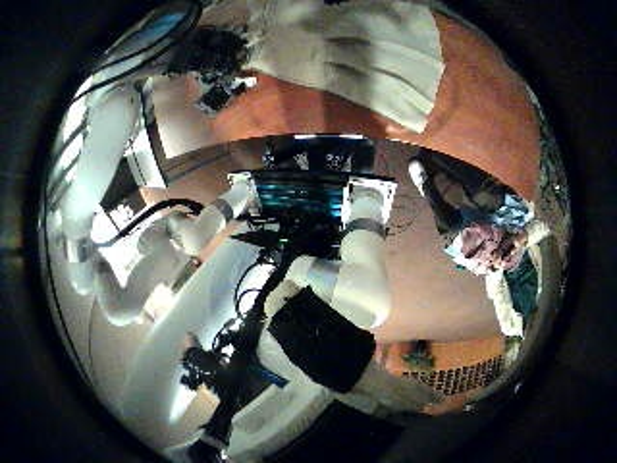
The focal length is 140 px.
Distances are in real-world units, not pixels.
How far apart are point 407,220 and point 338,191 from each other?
1001 millimetres

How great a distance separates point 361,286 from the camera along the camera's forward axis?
0.177m

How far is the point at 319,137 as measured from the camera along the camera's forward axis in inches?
26.71

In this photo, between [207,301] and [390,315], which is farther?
[390,315]

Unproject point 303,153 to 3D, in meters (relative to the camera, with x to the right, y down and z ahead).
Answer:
(0.003, -0.409, 0.745)

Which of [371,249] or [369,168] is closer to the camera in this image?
[371,249]

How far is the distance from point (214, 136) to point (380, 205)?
55.7 centimetres

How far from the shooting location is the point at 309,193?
0.462m

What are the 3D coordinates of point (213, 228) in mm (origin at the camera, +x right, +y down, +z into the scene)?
(-278, 3, 405)

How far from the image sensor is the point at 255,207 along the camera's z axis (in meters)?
0.581

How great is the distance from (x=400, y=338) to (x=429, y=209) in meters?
3.790

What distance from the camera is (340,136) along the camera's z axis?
63.4 cm

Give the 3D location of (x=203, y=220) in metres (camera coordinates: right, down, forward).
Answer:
(-0.300, -0.021, 0.385)

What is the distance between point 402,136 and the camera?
0.223 m

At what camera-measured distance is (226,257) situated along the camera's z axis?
0.894 metres

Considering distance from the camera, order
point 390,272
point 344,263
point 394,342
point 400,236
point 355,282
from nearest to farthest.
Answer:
point 355,282 → point 344,263 → point 400,236 → point 390,272 → point 394,342

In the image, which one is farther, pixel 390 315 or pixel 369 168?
pixel 390 315

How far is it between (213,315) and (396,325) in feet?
10.671

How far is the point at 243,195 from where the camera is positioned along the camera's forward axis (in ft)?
1.655

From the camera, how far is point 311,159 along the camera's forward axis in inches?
30.25

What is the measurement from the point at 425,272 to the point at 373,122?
175.6 cm

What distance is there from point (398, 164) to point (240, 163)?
1.423 m

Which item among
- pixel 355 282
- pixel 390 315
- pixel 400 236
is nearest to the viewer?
pixel 355 282
